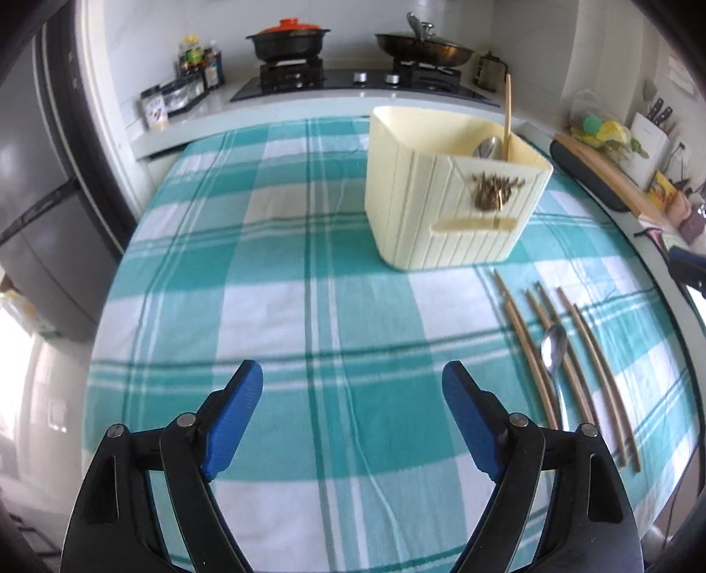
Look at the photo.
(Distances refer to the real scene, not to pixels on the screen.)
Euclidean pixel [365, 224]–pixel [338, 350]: 15.4 cm
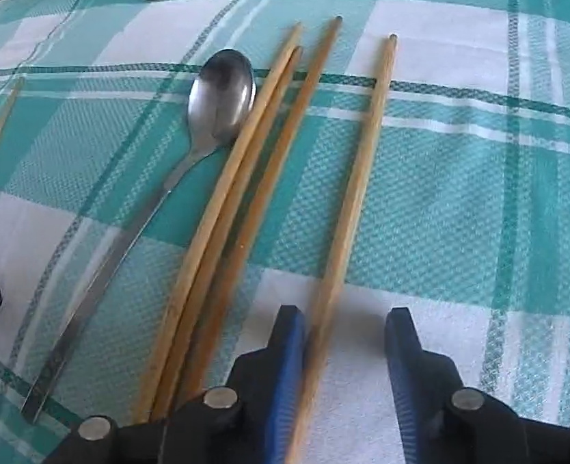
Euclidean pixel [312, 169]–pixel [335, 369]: 7.7 cm
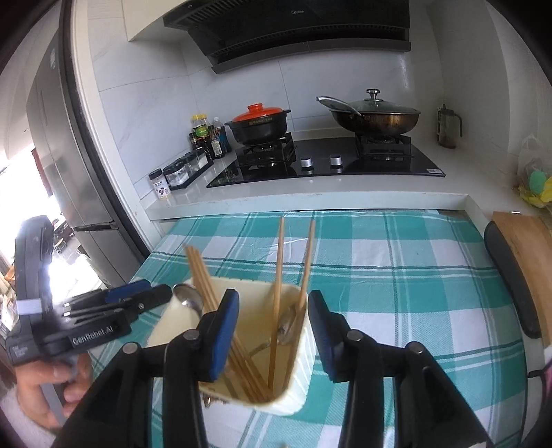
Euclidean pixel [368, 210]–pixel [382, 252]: 14.3 cm
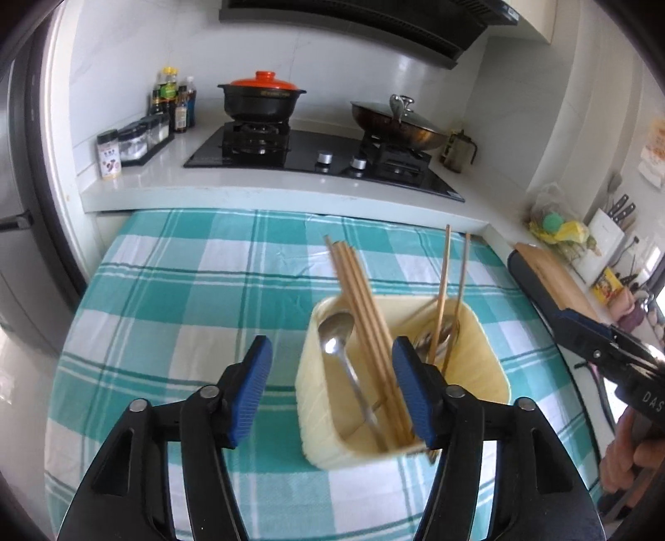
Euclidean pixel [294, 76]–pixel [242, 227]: 70.7 cm
